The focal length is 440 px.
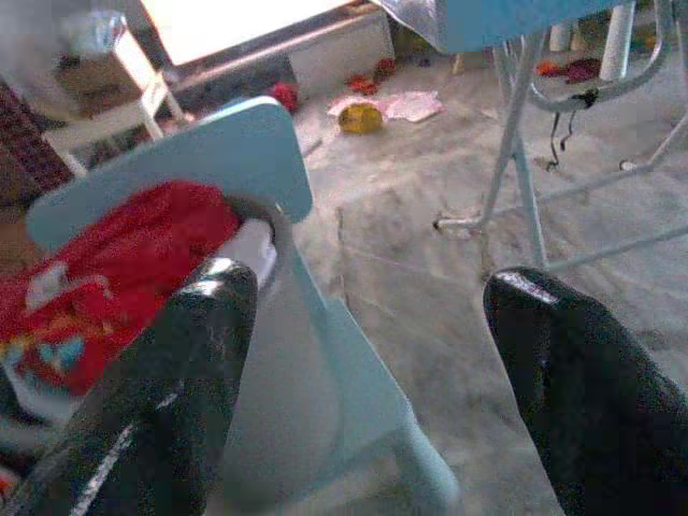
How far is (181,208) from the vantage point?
0.508 metres

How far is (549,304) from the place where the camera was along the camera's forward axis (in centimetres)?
7.6

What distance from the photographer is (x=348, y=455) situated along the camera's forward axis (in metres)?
0.568

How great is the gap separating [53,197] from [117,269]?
8.14 inches

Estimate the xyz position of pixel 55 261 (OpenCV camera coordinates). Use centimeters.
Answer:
(-30.2, 0.4, 44.2)

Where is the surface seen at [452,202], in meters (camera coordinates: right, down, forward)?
(0.319, -0.167, 1.311)

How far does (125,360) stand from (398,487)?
0.847 meters

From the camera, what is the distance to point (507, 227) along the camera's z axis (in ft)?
3.837

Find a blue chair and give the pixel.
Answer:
[215, 151]

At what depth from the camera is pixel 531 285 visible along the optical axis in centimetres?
8.6

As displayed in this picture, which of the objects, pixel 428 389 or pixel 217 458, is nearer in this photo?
pixel 217 458

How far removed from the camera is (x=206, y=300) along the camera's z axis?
0.248ft

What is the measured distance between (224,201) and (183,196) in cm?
5.0

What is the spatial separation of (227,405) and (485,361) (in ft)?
2.980

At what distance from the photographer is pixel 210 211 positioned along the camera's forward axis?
1.641 feet

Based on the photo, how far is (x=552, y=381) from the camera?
0.238 ft

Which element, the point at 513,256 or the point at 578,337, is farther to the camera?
the point at 513,256

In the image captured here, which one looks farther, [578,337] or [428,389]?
[428,389]
